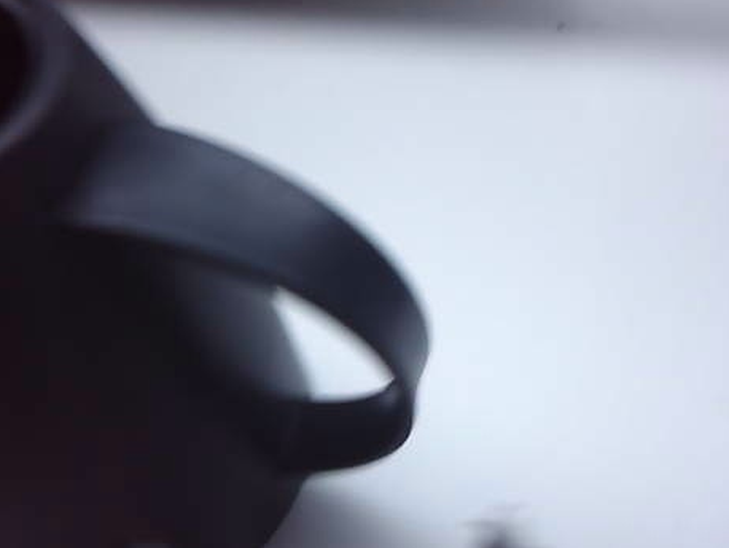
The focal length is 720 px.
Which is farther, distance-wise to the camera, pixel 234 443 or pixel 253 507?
pixel 253 507

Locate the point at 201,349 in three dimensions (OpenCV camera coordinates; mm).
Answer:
(-37, 17, 166)

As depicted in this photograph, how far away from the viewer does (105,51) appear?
399mm

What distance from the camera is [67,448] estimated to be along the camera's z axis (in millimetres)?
155

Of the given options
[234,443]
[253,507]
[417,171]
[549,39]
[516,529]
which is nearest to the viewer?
[234,443]

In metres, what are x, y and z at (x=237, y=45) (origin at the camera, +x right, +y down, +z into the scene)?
(-0.070, -0.126, 0.401)

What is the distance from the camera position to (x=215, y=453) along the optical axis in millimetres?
187

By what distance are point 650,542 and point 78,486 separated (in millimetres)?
179

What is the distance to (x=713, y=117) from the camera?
1.173ft

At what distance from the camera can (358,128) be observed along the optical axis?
35.9 cm

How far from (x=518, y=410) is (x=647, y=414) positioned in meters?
0.047

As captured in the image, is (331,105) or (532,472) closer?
(532,472)

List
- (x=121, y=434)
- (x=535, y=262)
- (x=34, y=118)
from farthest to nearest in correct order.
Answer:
(x=535, y=262)
(x=121, y=434)
(x=34, y=118)

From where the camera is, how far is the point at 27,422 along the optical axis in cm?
14.5

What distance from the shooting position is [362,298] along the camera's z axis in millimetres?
142

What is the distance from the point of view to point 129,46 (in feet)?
1.317

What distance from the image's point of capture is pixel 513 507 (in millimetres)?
247

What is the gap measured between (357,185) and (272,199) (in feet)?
0.665

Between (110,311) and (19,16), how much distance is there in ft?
0.183

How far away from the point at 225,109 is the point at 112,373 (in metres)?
0.246

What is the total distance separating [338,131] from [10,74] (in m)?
0.228

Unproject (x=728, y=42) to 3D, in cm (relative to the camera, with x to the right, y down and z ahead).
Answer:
(20.0, -12.8, 39.3)

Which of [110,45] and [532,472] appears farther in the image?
[110,45]
